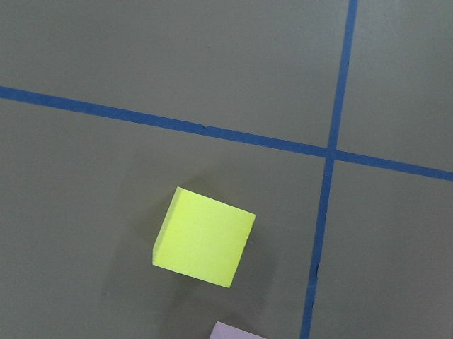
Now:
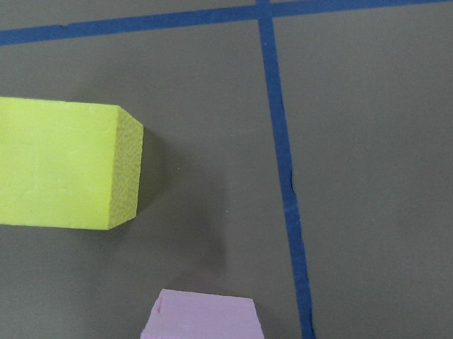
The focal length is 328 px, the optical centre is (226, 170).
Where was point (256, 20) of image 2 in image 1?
[324, 158]
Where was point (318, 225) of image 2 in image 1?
[325, 301]
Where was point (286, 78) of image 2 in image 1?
[332, 202]
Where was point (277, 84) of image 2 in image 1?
[326, 204]
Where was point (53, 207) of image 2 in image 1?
[201, 266]
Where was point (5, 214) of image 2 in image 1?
[171, 264]
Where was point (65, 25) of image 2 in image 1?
[205, 125]
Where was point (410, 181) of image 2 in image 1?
[384, 286]
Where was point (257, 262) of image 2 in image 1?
[281, 316]
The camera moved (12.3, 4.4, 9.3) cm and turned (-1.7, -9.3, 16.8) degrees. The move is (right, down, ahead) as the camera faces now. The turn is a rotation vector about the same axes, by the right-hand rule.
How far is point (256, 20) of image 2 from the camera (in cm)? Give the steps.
Match in image 1: (324, 158)
Lens distortion: small
With the camera's turn undone = (324, 158) rotated by (1.7, 9.3, -16.8) degrees = (375, 109)
Shift in x = 375 - 256 = 119 px
Pixels from centre = 375 - 226 = 149 px
Depth = (focal length * move right - pixels from centre * move ahead) / shift = (328 * 12.3 - 149 * 9.3) / 119 = (4034.4 - 1385.7) / 119 = 2648.7 / 119 = 22.3 cm
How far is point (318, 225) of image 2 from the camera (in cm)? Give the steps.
Match in image 1: (325, 301)
Lens distortion: small
With the camera's turn undone = (325, 301) rotated by (1.7, 9.3, -16.8) degrees = (420, 255)
Shift in x = 420 - 318 = 102 px
Pixels from centre = 420 - 226 = 194 px
Depth = (focal length * move right - pixels from centre * move ahead) / shift = (328 * 12.3 - 194 * 9.3) / 102 = (4034.4 - 1804.2) / 102 = 2230.2 / 102 = 21.9 cm
